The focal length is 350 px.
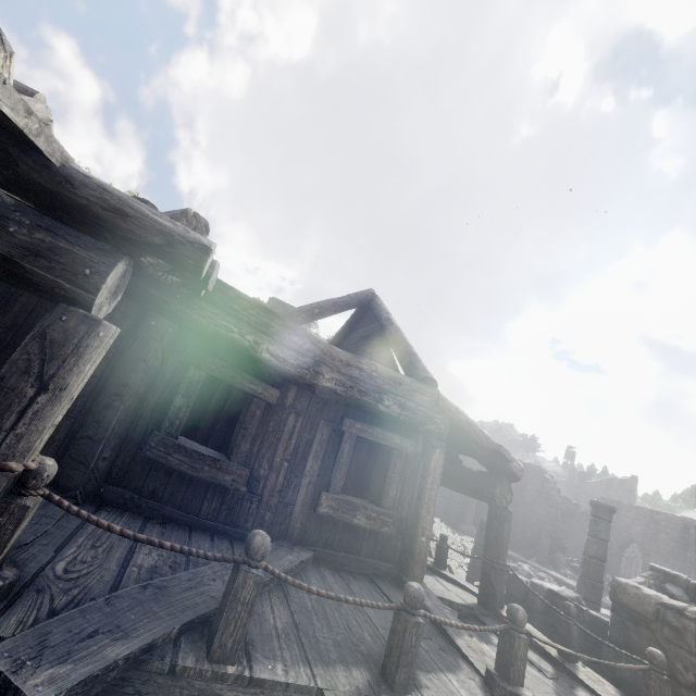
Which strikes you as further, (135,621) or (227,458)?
(227,458)

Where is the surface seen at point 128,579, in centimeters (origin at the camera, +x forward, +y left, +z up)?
(281, 177, -187)

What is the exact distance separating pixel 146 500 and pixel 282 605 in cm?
205

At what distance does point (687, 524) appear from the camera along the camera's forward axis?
88.4 feet

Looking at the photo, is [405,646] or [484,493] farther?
[484,493]

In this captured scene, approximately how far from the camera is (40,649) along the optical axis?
6.13ft

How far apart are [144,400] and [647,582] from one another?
8.91 m

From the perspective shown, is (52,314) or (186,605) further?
(186,605)

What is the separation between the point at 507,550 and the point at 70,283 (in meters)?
7.49

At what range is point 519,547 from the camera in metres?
27.4

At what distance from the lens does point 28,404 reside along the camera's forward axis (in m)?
2.15

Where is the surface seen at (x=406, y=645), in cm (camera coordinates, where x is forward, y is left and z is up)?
(291, -49, -248)

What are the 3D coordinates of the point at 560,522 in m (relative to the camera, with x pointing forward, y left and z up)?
(26.03, -15.90, -13.06)

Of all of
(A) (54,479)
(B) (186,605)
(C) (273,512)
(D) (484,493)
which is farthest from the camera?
(D) (484,493)

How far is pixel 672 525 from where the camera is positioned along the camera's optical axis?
27672 millimetres

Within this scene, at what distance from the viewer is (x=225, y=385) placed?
10.8 meters

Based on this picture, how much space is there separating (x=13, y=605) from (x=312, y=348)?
12.8ft

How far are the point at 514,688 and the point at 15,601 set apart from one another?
4251 millimetres

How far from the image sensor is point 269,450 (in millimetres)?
4922

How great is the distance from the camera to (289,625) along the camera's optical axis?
3.10 meters

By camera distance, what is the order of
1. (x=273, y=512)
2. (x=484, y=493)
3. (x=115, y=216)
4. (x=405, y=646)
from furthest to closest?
1. (x=484, y=493)
2. (x=273, y=512)
3. (x=405, y=646)
4. (x=115, y=216)

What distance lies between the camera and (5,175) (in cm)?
227

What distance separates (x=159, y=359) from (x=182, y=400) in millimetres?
606
